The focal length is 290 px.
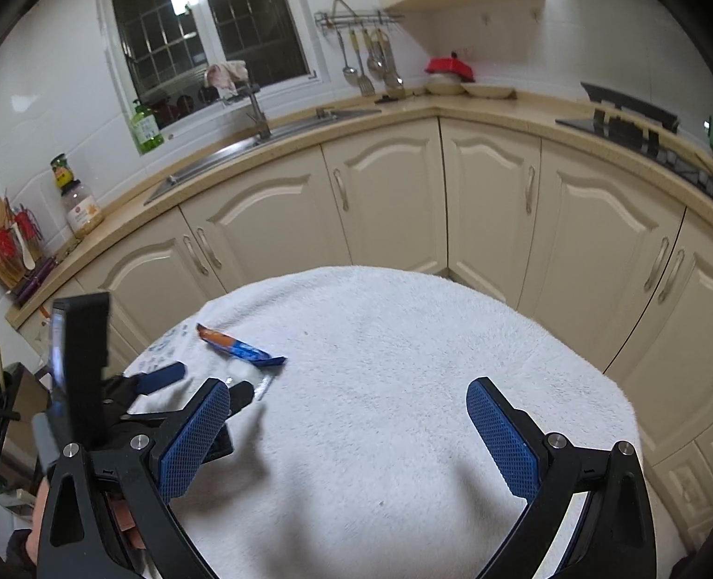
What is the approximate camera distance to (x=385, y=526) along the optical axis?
132mm

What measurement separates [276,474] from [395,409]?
100mm

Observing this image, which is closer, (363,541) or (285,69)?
(363,541)

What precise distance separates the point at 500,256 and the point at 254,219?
798 millimetres

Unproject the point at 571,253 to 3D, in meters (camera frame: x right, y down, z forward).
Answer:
(0.575, -0.099, 0.601)

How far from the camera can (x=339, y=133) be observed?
73.0cm

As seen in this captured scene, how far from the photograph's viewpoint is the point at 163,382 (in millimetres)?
198

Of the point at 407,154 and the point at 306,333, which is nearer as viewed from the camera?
the point at 306,333

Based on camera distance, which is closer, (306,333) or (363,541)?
(363,541)

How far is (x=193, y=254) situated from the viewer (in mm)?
735

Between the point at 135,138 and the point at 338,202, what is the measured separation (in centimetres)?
97.7

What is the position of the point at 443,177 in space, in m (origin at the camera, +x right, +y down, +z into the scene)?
(0.318, -0.407, 0.954)

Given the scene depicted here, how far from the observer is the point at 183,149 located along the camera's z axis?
3.186ft

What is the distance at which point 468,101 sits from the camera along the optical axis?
865 millimetres

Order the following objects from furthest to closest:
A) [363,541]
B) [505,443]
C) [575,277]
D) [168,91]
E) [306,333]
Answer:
[168,91] → [575,277] → [306,333] → [363,541] → [505,443]

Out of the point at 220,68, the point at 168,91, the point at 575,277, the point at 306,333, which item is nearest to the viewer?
the point at 306,333

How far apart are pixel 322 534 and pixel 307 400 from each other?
4.26 inches

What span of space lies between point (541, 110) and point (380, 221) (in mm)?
707

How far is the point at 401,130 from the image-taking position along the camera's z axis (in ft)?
2.614

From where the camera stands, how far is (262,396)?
8.82 inches

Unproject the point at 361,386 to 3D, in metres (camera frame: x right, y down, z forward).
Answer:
(0.004, 0.076, 0.216)

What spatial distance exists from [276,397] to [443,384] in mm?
135

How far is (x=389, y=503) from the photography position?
0.144 m
